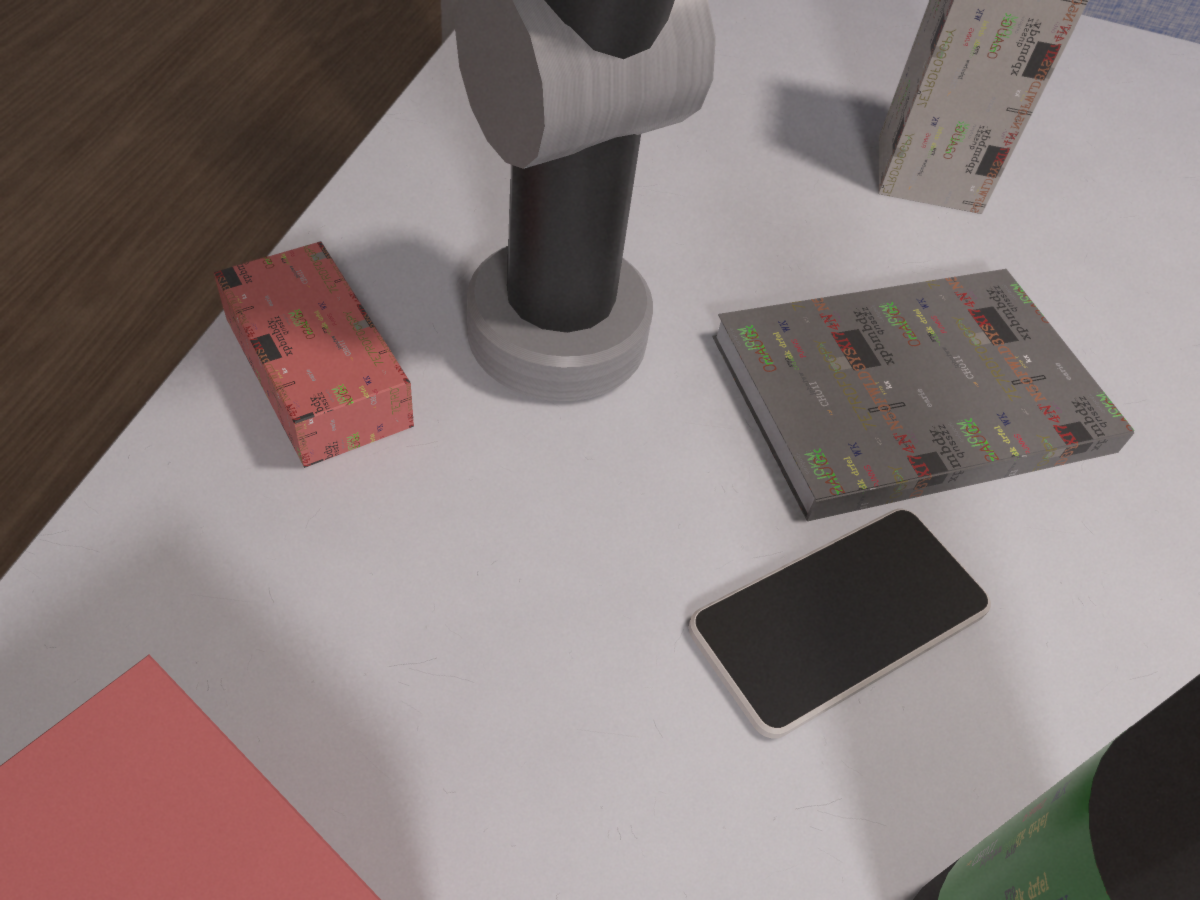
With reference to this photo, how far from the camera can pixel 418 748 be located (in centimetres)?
41.9

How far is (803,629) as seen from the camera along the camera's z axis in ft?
1.519

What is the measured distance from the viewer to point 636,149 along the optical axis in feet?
1.524

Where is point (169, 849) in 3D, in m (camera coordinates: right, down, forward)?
(-0.130, 0.121, 0.302)

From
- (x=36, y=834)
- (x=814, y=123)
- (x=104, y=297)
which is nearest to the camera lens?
(x=36, y=834)

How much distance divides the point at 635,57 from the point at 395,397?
20.0cm

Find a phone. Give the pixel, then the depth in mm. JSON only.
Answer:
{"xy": [836, 620], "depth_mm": 468}

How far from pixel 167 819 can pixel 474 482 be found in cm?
23.2

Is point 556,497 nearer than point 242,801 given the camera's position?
No

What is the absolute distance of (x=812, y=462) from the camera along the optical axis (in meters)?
0.511

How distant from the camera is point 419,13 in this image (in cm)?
248.8

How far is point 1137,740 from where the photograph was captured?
0.260 meters

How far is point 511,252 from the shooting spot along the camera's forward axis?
1.670 ft

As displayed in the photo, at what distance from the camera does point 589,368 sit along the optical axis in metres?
0.523

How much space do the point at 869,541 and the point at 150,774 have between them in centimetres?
33.6

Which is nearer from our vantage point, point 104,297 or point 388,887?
point 388,887

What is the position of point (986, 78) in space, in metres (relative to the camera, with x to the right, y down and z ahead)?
(0.236, -0.227, 0.611)

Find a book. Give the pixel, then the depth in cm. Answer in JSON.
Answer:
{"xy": [914, 391], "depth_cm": 54.9}

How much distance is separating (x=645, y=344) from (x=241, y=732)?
11.17 inches
